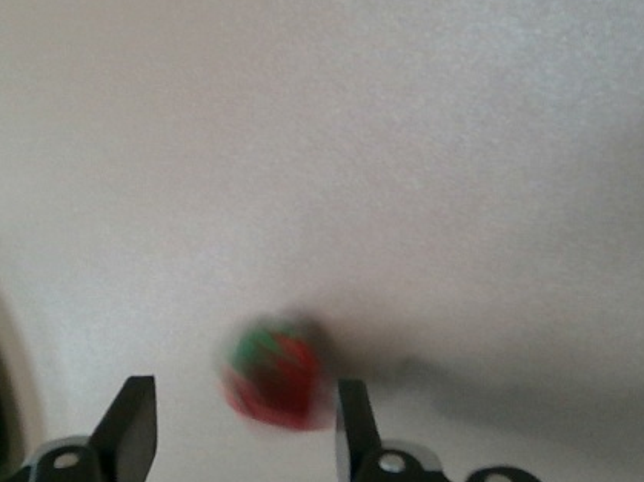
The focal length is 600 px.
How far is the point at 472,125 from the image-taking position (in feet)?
0.48

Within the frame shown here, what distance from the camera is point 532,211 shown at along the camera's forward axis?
14.4 centimetres

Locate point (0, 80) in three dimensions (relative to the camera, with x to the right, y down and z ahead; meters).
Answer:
(-0.156, -0.078, 0.273)

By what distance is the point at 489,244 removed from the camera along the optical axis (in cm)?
15.3

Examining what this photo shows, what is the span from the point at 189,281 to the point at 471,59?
0.436 ft

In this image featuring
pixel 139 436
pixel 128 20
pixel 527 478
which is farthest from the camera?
pixel 128 20

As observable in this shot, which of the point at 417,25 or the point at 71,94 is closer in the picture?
the point at 417,25

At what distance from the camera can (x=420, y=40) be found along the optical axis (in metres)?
0.15

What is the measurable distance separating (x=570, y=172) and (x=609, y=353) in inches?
1.69

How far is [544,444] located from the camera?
0.16 metres

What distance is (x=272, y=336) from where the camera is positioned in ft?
0.65

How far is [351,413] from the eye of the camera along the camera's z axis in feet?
0.46

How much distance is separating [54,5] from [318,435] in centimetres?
19.9

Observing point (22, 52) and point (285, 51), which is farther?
point (22, 52)

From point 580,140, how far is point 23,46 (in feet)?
0.78

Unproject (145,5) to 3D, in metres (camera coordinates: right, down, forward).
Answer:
(-0.063, -0.084, 0.203)

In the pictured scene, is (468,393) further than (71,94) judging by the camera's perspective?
No

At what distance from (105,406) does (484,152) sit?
0.22m

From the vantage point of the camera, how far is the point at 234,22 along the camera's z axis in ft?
0.60

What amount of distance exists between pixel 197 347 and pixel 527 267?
133 millimetres

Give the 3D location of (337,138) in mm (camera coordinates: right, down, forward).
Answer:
(4, -30, 171)

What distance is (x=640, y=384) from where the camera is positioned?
141 millimetres

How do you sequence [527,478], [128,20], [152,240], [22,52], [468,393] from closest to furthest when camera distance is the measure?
[527,478]
[468,393]
[128,20]
[152,240]
[22,52]
